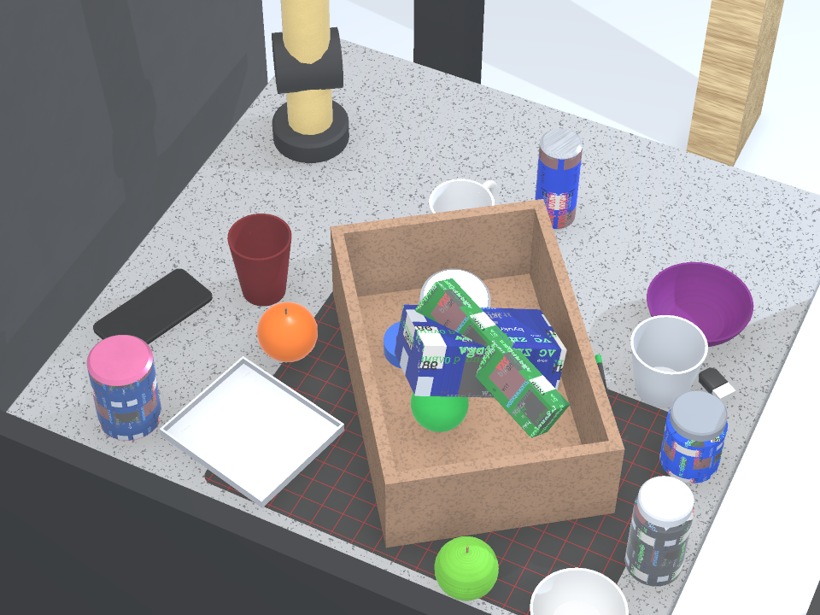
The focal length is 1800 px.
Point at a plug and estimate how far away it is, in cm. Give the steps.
Pixel: (716, 383)
Opposite edges: (703, 370), (728, 398)
Apparent size = √((728 - 703)² + (398 - 370)²) = 38 px
Actual size ≈ 4.5 cm
Distance from the camera = focal length × actual size / apparent size = 1800 × 4.5 / 38 = 213.2 cm
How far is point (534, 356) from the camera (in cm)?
202.3
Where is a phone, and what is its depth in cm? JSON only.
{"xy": [155, 308], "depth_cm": 220.1}
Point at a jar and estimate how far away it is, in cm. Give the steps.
Pixel: (659, 530)
Opposite edges: (630, 525), (688, 536)
Apparent size = √((688 - 630)² + (536 - 525)²) = 59 px
Actual size ≈ 6.1 cm
Distance from the camera = focal length × actual size / apparent size = 1800 × 6.1 / 59 = 186.1 cm
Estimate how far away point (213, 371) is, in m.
2.148
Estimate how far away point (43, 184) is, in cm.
218.3
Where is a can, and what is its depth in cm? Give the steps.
Pixel: (559, 175)
Opposite edges: (537, 177), (578, 180)
Apparent size = √((578 - 537)² + (180 - 177)²) = 41 px
Actual size ≈ 5.1 cm
Distance from the camera = focal length × actual size / apparent size = 1800 × 5.1 / 41 = 223.9 cm
